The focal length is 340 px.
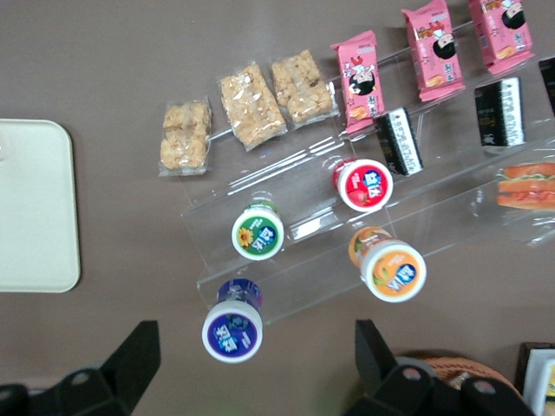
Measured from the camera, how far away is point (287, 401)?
1.870 feet

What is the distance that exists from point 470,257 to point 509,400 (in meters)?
0.516

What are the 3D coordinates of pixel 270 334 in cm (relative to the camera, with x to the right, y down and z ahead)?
(-1.9, 20.9, 55.1)

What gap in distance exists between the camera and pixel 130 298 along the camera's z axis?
0.538m

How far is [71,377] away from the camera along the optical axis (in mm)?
95

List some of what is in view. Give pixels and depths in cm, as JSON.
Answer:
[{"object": "green gum", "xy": [258, 235], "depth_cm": 35.3}]

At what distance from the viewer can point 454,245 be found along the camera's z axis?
53.3cm

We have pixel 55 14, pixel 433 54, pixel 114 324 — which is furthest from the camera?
pixel 114 324

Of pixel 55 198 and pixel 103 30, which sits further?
pixel 55 198

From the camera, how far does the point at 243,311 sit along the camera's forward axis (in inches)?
11.91

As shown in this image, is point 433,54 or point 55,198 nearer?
point 433,54

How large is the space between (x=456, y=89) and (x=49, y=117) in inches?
22.99

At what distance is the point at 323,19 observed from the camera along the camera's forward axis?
0.478 meters

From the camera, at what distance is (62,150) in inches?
19.65

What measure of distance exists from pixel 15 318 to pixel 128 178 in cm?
30.4

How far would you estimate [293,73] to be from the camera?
459mm

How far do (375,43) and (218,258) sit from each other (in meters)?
0.383

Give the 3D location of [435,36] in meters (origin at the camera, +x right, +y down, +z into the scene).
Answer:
(0.197, -0.220, 0.423)
